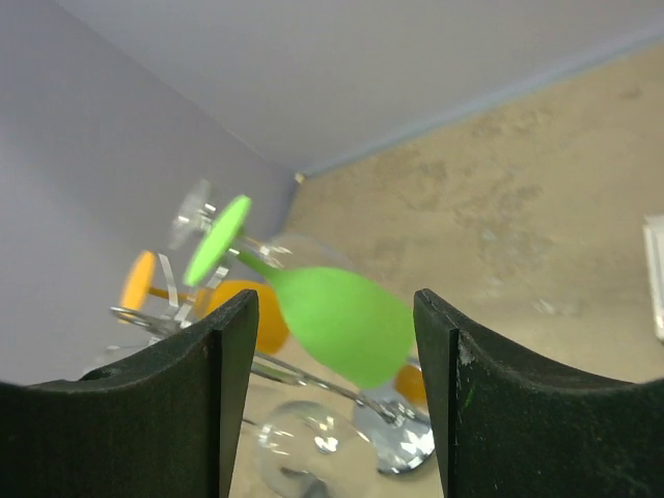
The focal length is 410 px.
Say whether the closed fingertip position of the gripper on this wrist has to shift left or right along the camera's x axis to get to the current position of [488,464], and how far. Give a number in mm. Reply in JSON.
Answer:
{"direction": "right", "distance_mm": 30}

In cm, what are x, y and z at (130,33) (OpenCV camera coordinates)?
(-39.8, -42.1, 76.7)

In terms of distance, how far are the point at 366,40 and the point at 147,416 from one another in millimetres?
697

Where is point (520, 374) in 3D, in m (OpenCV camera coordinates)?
(0.032, 0.021, 0.072)

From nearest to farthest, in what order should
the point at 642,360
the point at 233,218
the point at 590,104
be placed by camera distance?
1. the point at 233,218
2. the point at 642,360
3. the point at 590,104

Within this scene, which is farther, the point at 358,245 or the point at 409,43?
the point at 358,245

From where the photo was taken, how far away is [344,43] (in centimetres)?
66.6

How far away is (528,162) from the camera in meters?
0.559

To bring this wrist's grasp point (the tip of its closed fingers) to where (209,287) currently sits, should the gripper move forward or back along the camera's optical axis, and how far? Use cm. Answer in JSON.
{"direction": "forward", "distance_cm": 12.2}

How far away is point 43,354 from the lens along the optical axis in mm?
671

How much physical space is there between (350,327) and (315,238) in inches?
22.10

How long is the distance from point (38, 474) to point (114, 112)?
89.9cm

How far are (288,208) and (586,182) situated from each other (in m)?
0.703

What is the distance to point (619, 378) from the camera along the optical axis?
0.373m

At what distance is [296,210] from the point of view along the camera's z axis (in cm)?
98.1

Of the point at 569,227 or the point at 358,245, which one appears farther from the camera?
the point at 358,245

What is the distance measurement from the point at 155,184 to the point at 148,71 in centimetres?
24.2

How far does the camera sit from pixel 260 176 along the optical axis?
3.292 ft

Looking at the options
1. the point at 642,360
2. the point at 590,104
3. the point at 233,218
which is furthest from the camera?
the point at 590,104

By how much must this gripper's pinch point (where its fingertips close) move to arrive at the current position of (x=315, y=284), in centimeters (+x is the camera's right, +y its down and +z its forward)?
(-1.6, 0.7, 16.0)

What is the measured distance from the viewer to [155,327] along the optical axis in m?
0.326

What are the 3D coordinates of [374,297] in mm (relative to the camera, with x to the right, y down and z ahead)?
(28, 34, 324)

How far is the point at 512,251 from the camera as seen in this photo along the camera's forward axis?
0.515m

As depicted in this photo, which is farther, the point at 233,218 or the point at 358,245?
the point at 358,245

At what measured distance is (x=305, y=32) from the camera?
0.667 m

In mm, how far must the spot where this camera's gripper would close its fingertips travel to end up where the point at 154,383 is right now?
87

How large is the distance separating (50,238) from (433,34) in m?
0.715
